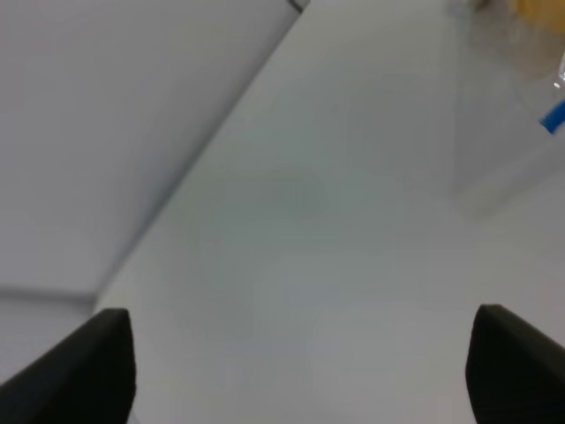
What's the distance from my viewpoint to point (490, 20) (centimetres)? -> Around 39.2 centimetres.
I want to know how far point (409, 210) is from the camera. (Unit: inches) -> It's about 15.5 inches away.
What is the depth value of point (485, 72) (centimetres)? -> The depth is 38.5 centimetres.
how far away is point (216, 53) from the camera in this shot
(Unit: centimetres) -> Estimated at 56.6 centimetres.
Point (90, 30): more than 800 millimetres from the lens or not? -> No
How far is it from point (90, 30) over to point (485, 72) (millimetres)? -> They're about 336 millimetres apart.
